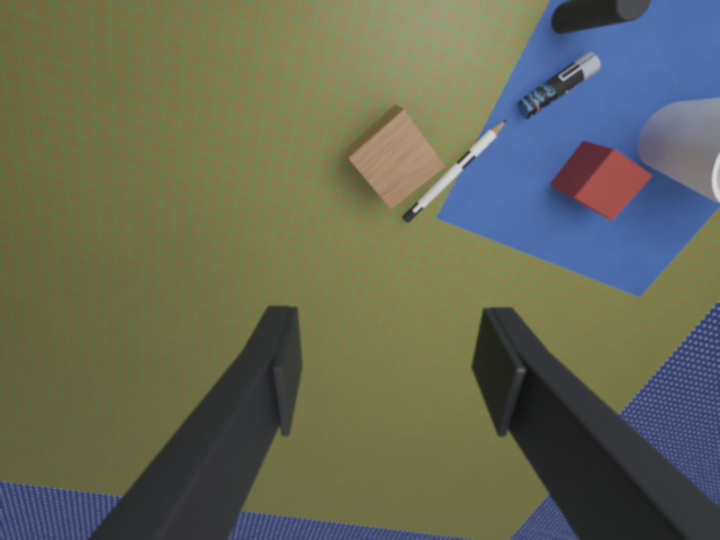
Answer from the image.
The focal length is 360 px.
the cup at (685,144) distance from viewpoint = 29.1 cm
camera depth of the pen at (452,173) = 34.8 cm
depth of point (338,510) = 62.3 cm
